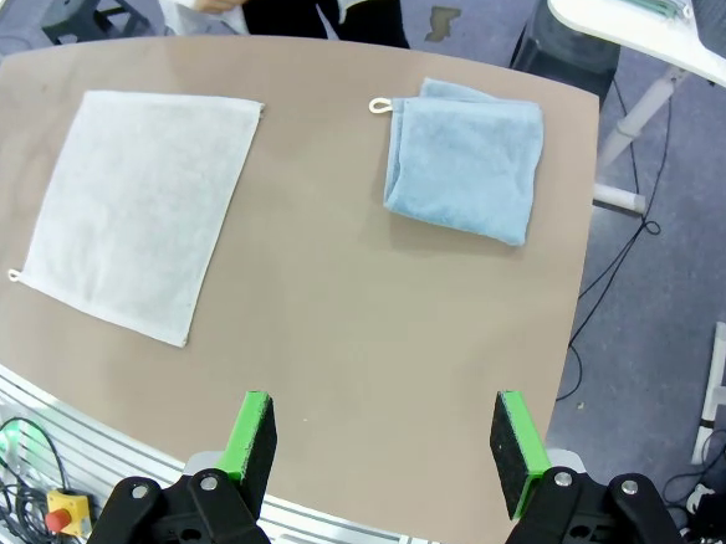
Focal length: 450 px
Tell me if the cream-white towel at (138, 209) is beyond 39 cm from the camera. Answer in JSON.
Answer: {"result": true}
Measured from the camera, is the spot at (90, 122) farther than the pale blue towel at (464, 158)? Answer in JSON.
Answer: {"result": true}
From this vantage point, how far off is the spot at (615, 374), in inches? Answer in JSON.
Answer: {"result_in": 50.0}
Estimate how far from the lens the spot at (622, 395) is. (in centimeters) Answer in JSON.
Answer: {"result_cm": 125.4}
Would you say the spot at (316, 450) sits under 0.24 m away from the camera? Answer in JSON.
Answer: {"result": false}
